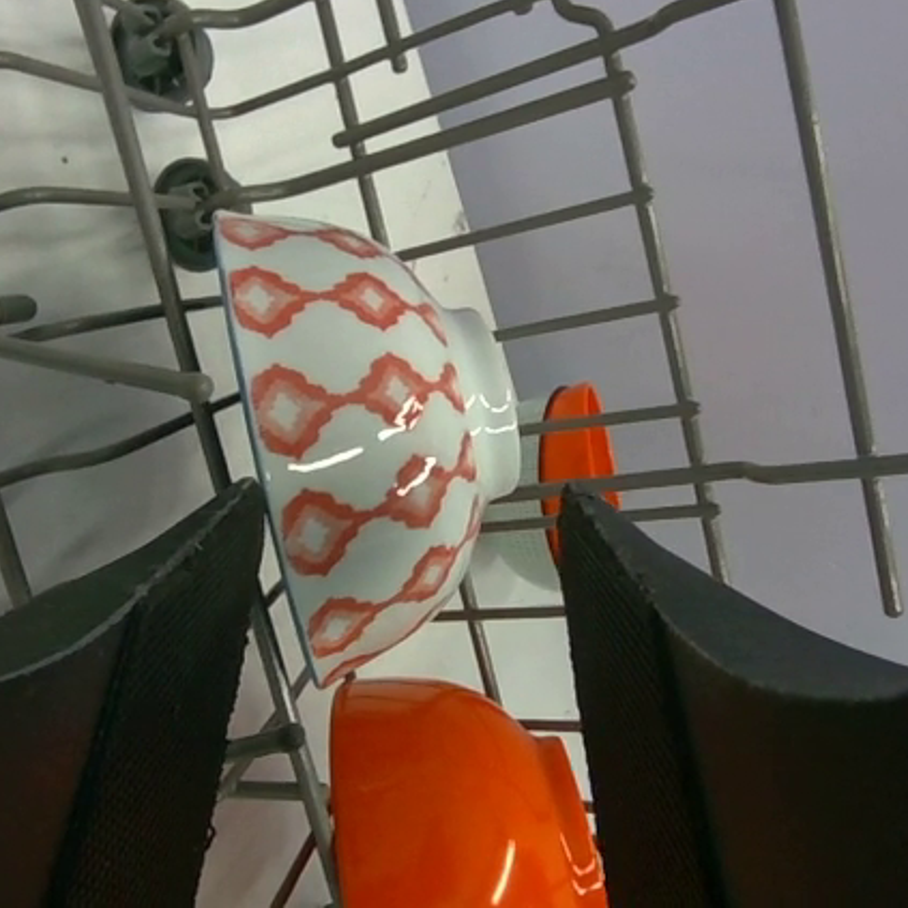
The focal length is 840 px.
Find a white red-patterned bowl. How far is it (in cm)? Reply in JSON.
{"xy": [378, 391], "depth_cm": 15.4}
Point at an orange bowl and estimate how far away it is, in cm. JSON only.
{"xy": [460, 810], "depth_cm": 19.7}
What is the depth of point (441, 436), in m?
0.16
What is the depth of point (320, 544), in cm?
15.0
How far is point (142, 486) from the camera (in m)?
0.26
